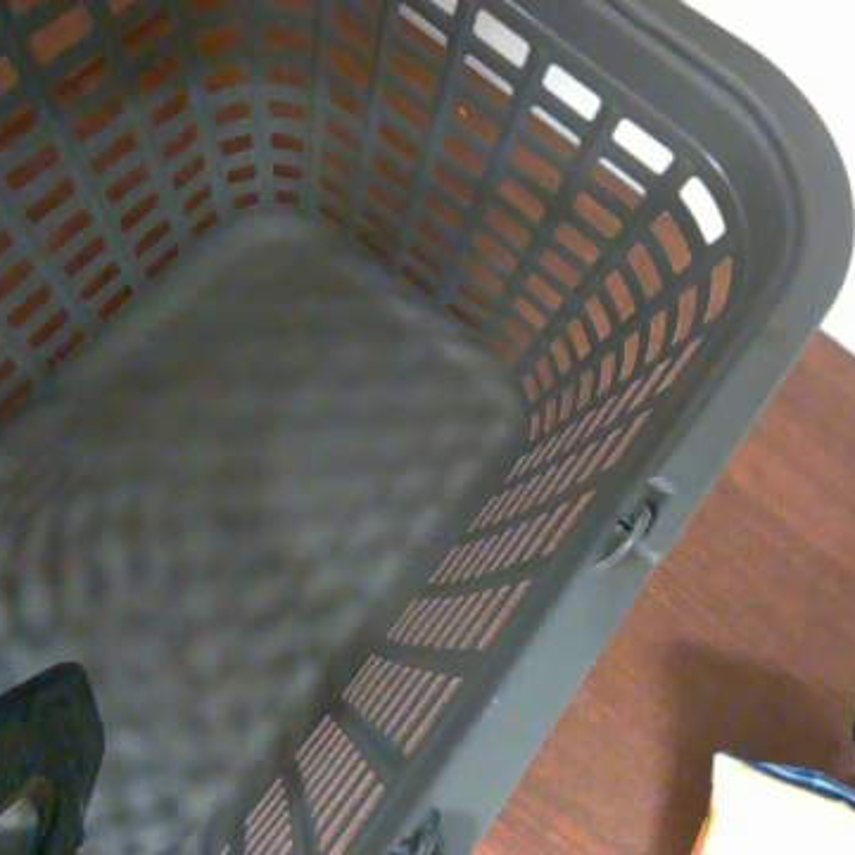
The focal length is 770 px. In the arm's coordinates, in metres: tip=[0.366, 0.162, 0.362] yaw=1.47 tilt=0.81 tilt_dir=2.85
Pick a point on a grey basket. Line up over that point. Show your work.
Grey basket: at (469, 210)
Where the gripper would land: (358, 695)
Offset right in the picture: about 0.040 m
Offset up in the picture: about 0.241 m
Picture right, in the arm's axes = (cos(yaw), sin(yaw)) = (cos(1.47), sin(1.47)) = (0.101, 0.995)
Picture up, in the arm's axes = (-sin(yaw), cos(yaw)) = (-0.995, 0.101)
Move = offset right * picture right + offset up * picture up = 0.040 * (0.101, 0.995) + 0.241 * (-0.995, 0.101) = (-0.236, 0.064) m
Goal = tip + move = (0.366, 0.162) + (-0.236, 0.064) = (0.130, 0.226) m
Length of the move = sqrt((-0.236)^2 + 0.064^2) = 0.245 m
Lined up already (within 0.02 m)? 0.245 >= 0.02, so no
